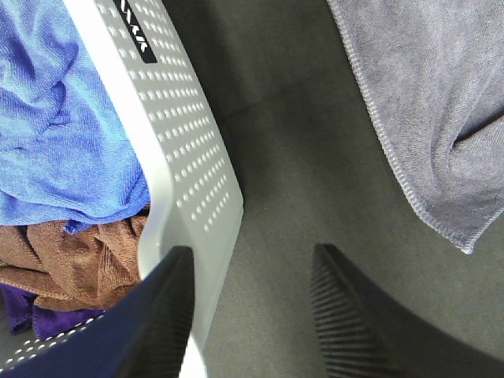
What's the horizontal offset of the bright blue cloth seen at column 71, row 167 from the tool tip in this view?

Left 12.0 centimetres.

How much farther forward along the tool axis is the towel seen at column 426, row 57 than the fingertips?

~18.4 centimetres.

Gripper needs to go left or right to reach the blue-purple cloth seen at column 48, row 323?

Left.

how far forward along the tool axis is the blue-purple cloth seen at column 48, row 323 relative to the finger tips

~13.7 centimetres.

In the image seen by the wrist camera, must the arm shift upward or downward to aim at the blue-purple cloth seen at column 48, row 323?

Down.

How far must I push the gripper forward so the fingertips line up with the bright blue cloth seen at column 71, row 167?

~15.0 centimetres.

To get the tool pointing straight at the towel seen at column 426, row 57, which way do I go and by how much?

Right 12.7 centimetres, up 5.0 centimetres.

